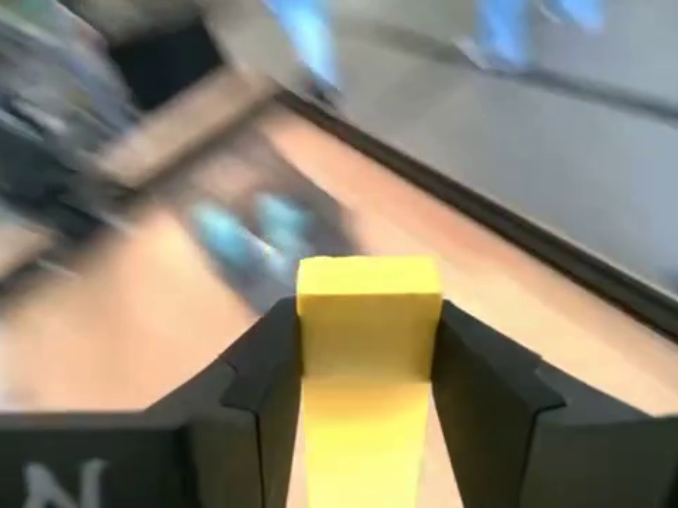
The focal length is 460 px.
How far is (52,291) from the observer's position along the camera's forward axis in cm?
57.9

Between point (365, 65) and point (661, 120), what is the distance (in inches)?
52.14

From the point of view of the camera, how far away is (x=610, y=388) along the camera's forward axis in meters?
0.332

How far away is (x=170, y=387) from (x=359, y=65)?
2230mm

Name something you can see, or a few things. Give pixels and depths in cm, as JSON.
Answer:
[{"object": "yellow block", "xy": [367, 346], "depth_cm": 9.6}]

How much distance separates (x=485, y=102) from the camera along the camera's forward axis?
1885mm

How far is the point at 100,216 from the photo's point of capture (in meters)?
0.625

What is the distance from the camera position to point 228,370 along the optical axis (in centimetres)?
7.2

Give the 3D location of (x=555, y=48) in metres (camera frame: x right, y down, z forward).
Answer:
(0.936, -0.890, 2.005)

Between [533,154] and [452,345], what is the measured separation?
67.58 inches

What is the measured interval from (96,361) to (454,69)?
2.029m

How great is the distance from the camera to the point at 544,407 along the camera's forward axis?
0.062m

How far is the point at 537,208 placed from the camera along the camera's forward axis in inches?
57.71

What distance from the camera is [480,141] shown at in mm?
1737

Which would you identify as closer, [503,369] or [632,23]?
[503,369]

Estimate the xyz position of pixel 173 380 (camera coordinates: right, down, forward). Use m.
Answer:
(-0.164, 0.125, 0.440)

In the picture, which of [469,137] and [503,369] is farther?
[469,137]

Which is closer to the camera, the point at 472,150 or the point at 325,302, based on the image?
the point at 325,302
